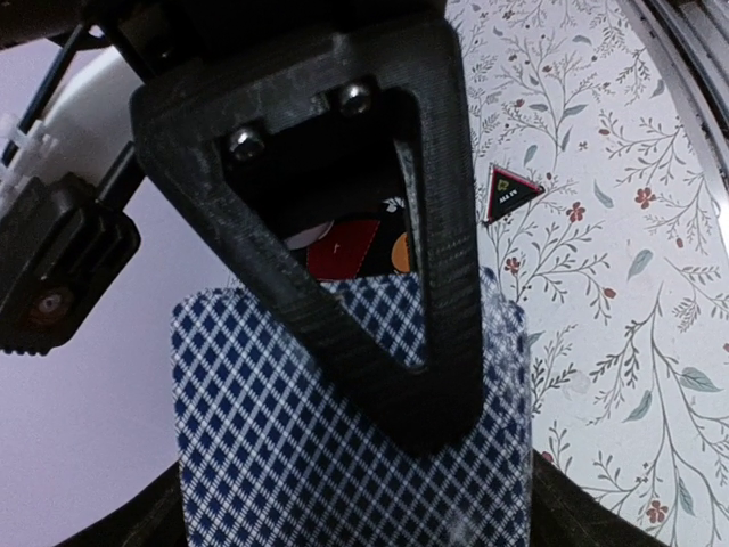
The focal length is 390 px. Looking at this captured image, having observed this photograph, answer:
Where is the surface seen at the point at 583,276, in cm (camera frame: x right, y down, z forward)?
(17.7, 0.7, 27.4)

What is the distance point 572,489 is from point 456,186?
0.220 feet

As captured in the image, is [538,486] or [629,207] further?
[629,207]

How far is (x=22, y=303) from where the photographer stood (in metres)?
0.075

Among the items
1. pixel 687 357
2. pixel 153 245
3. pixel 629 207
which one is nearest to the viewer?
pixel 687 357

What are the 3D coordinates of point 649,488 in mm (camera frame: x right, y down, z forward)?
(195, 149, 183)

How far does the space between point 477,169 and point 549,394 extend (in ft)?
0.772

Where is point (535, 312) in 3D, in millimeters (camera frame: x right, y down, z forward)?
(142, 36, 293)

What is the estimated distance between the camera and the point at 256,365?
6.4 cm

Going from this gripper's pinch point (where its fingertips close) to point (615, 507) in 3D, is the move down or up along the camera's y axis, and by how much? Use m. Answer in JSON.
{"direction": "down", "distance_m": 0.114}

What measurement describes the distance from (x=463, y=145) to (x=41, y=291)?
0.108 m

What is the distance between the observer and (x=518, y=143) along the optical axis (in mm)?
359

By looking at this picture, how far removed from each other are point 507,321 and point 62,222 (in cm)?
10.2

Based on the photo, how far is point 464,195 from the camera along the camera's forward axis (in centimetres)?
6.8

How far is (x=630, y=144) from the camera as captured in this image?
274mm

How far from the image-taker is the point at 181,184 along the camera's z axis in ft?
0.205

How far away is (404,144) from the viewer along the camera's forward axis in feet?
0.248

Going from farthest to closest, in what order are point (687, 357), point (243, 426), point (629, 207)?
point (629, 207) > point (687, 357) > point (243, 426)

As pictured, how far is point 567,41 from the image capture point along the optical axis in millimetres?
351

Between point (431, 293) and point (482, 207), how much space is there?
32.6cm

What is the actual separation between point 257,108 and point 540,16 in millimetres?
506

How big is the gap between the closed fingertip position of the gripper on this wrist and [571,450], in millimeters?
222

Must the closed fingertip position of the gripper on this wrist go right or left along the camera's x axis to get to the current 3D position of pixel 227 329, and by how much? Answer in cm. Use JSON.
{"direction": "left", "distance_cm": 2.4}

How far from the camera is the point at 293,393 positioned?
6.3cm

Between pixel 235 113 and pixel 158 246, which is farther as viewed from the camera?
pixel 158 246

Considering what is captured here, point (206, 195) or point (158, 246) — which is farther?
point (158, 246)

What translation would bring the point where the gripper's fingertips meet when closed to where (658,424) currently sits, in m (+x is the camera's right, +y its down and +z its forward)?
(0.203, 0.055, 0.103)
